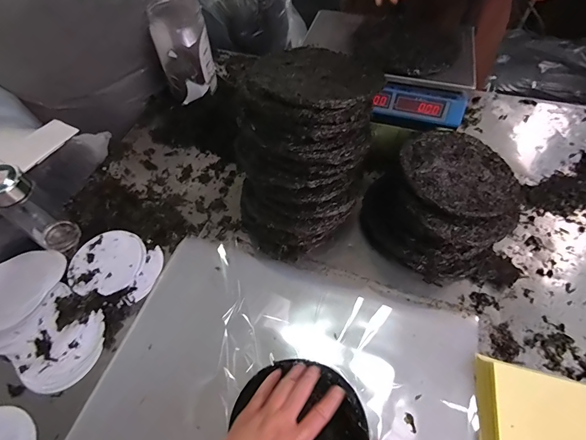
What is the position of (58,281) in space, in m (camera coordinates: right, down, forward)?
(-0.399, 0.104, 0.565)

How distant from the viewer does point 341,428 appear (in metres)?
0.438

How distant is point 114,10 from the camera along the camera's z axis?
2.373ft

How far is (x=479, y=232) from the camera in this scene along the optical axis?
0.510 m

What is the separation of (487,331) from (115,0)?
0.959 m

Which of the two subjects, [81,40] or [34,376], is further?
[81,40]

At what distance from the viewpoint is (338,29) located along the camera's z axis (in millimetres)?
709

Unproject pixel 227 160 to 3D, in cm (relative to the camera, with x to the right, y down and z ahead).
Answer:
(-15.1, -13.7, 76.3)

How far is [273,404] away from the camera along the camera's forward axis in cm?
37.8

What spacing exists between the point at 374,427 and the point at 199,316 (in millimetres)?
304

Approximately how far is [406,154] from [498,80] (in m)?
1.778

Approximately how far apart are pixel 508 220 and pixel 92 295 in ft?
2.252

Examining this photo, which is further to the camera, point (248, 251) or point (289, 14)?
point (289, 14)

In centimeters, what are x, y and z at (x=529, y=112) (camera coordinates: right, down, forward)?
(61.5, -27.9, 86.5)

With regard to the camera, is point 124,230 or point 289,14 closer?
point 124,230

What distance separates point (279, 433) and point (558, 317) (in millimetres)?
492

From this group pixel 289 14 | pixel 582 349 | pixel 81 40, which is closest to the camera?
pixel 582 349

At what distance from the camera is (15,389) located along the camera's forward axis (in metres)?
0.488

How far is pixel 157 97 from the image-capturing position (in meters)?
0.904

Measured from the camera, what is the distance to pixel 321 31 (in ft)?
2.348

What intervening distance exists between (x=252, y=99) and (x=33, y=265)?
1.596 ft

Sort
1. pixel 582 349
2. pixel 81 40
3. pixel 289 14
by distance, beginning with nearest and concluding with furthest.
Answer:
pixel 582 349, pixel 81 40, pixel 289 14

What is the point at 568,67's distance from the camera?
73.44 inches
